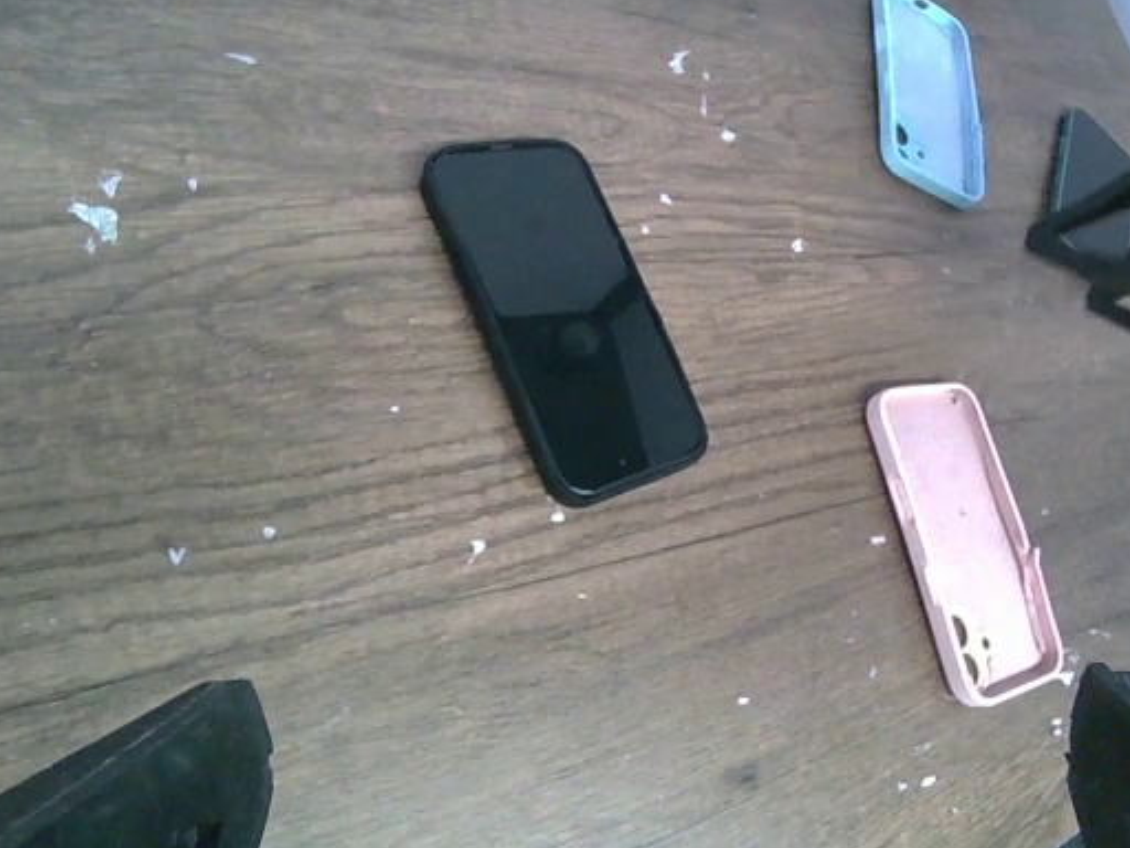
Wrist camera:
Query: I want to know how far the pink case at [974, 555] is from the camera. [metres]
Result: It's about 0.427 metres away.
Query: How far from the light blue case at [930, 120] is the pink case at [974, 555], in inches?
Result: My estimate is 10.7 inches.
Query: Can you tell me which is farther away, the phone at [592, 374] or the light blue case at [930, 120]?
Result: The light blue case is the more distant one.
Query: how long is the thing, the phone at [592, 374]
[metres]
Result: Looks like 0.153 metres.
